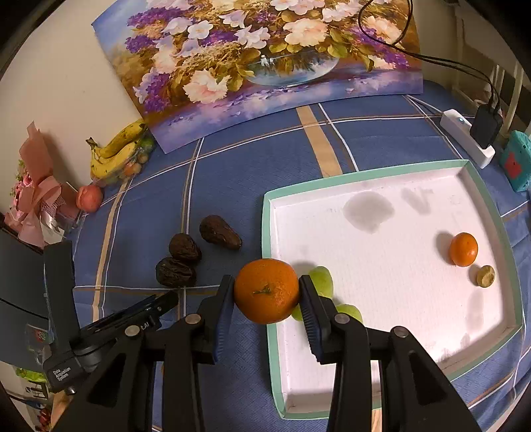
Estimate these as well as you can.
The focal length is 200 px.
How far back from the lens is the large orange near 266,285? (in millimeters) 105 mm
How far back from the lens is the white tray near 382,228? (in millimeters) 194 mm
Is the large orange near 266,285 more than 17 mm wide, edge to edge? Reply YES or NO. YES
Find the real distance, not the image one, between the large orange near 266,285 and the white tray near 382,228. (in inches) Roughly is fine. 6 in
